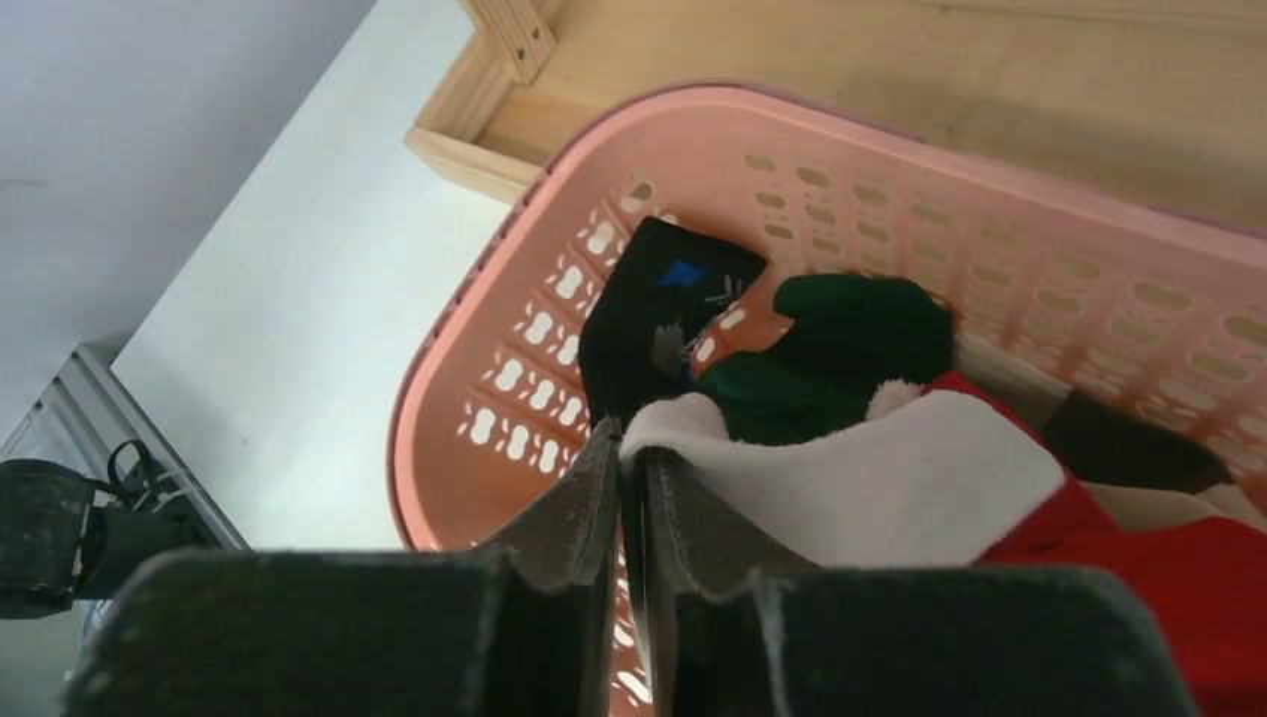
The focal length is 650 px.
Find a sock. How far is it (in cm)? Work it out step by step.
Location: (683, 272)
Opposite edges: (595, 423), (707, 236)
Size in pixels = √((707 − 595)² + (423 − 236)²) = 218 px
True size ≈ 9.2 cm
Distance = focal length × true size ÷ size in pixels = 650 × 9.2 ÷ 218 = 27.4 cm
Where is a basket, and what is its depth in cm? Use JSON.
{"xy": [1106, 292], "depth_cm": 19.1}
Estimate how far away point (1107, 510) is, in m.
0.20
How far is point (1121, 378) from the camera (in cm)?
22.3
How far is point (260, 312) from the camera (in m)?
0.56
